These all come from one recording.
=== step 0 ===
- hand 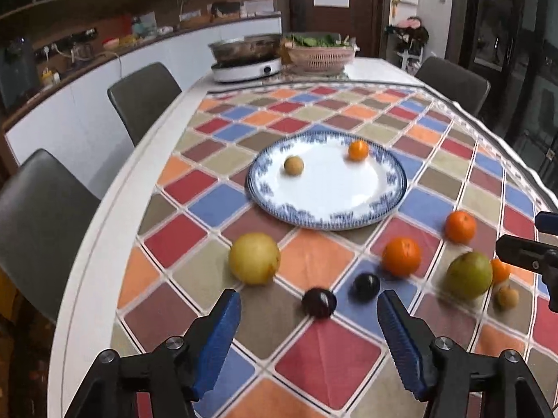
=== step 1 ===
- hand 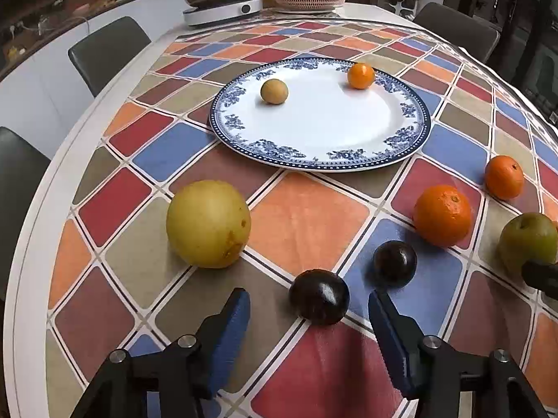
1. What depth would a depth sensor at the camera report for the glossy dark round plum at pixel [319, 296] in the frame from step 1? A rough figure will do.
Around 5 in.
